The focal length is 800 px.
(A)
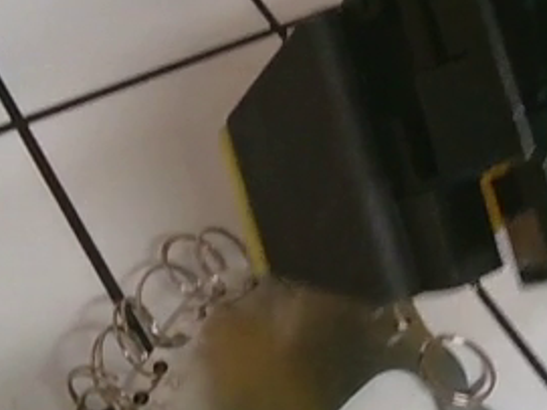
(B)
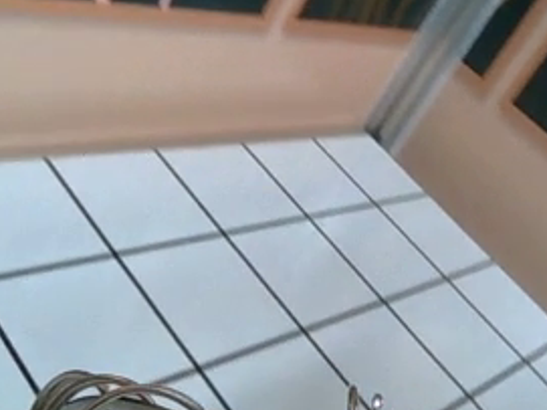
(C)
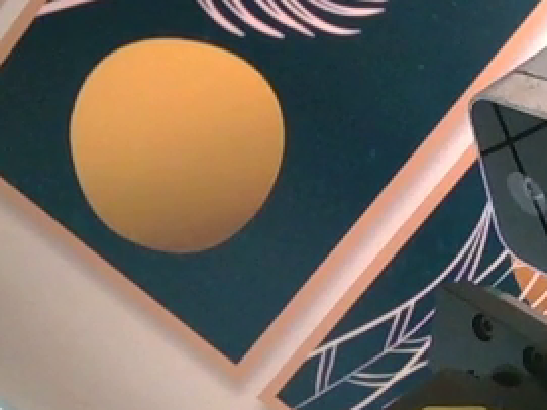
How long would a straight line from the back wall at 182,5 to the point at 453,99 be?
The actual distance between the back wall at 182,5 and the point at 453,99 is close to 23.0 centimetres.
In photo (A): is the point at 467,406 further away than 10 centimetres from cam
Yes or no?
Yes
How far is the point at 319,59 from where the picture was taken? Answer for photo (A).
In camera coordinates, the point at 319,59 has a depth of 15.6 centimetres.
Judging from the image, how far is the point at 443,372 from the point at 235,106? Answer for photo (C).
Taking depth into account, the point at 443,372 and the point at 235,106 are 50.5 centimetres apart.
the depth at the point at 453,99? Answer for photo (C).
The camera depth at the point at 453,99 is 63.0 centimetres.
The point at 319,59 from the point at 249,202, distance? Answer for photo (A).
Measured in 3D, the distance from the point at 319,59 to the point at 249,202 is 3.9 centimetres.
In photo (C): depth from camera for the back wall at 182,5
The back wall at 182,5 sits 64.7 centimetres from the camera.
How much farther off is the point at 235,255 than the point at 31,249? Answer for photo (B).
Along the optical axis, the point at 235,255 is offset behind the point at 31,249 by 9.0 centimetres.
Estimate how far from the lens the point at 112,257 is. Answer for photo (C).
The camera depth at the point at 112,257 is 68.8 centimetres.
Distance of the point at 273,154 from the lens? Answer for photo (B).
The point at 273,154 has a depth from the camera of 74.6 centimetres.
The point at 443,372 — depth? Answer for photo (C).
The point at 443,372 has a depth from the camera of 16.7 centimetres.
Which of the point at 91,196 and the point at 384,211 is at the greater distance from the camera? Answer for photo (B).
Given the point at 91,196 and the point at 384,211, the farther one from the lens is the point at 384,211.
